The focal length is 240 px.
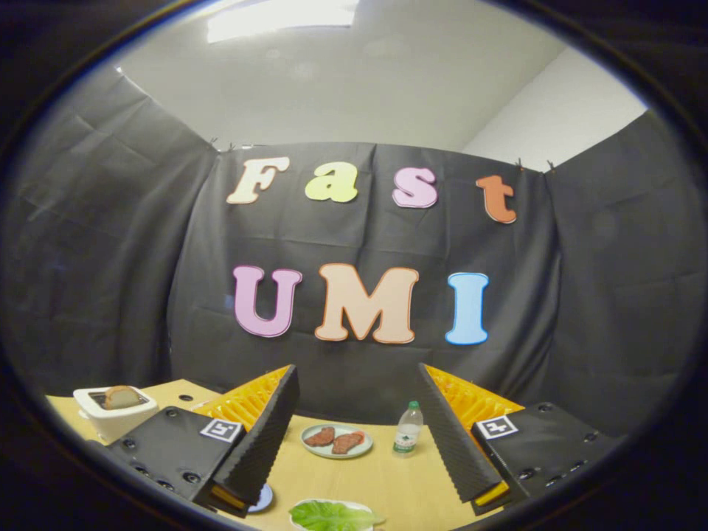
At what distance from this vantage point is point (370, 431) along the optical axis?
2.075 ft

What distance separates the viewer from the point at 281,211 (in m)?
0.986

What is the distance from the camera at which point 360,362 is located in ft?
2.661

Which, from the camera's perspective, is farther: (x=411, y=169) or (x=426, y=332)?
(x=411, y=169)

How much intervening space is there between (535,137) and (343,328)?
5.674 feet

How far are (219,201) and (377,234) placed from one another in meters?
0.793

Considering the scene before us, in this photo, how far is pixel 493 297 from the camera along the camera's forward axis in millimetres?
812

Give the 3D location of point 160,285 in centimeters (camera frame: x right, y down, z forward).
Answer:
(-90.6, 9.1, 86.1)

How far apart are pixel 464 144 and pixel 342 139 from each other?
1223 mm

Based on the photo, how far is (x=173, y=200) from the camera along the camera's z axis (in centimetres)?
93.5

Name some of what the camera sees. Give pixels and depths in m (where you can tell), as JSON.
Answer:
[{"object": "leafy greens", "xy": [330, 515]}, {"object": "clear water bottle", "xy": [407, 429]}, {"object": "white toaster", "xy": [113, 417]}, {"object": "small round plate", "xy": [336, 441], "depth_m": 0.517}, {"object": "table", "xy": [371, 482]}]

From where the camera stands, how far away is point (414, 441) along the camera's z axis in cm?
44.2

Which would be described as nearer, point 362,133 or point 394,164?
point 394,164

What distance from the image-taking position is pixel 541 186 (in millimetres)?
877

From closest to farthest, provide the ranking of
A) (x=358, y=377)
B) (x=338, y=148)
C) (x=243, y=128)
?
(x=358, y=377) → (x=338, y=148) → (x=243, y=128)

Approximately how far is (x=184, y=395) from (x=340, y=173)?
1.243 metres

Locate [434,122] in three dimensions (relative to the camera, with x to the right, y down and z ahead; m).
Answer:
(0.721, -1.524, 1.763)

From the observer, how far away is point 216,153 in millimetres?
1175
